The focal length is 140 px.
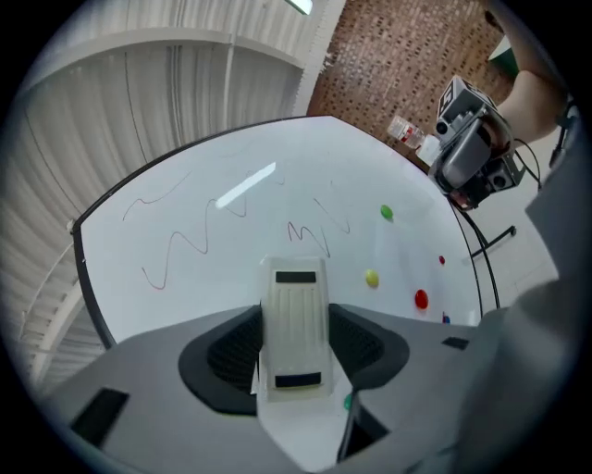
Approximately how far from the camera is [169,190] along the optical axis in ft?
0.567

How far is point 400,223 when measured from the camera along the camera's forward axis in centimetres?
25.4

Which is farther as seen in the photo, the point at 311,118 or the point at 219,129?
the point at 219,129

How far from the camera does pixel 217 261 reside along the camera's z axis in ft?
0.454

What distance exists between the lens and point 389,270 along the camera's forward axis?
18.2 cm

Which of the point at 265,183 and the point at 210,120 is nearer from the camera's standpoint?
the point at 265,183

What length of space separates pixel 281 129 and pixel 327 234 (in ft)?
1.363

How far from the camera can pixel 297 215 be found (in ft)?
0.656

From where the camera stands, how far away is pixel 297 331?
0.096 metres

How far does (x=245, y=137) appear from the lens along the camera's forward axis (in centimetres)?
31.3

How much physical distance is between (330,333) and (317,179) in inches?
10.05

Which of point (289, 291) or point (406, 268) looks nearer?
point (289, 291)

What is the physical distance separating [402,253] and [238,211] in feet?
0.903

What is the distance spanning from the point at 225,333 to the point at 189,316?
0.078 metres

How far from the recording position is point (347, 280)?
16.0cm

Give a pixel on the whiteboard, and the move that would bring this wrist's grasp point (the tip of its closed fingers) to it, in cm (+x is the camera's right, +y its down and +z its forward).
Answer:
(231, 240), offset (-8.3, -4.6, 4.6)

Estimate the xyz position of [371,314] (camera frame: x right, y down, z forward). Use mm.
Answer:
(52, 55, 81)

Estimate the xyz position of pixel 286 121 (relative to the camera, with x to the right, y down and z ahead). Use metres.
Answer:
(-0.037, -0.442, 0.461)

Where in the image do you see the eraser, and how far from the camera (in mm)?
(297, 324), 98 mm
